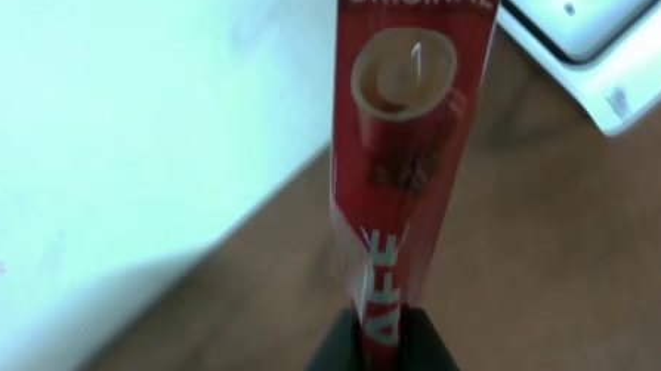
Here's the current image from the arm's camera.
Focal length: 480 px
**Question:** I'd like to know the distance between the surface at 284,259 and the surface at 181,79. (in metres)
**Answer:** It comes to 0.196 metres.

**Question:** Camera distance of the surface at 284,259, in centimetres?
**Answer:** Approximately 45.9 centimetres.

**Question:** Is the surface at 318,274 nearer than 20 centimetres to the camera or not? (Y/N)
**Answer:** N

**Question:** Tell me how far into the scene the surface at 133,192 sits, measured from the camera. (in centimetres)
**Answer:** The camera is 41.3 centimetres from the surface at 133,192.

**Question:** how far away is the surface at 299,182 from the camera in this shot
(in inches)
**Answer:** Roughly 18.4 inches.

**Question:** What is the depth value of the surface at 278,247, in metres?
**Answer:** Close to 0.466 metres.

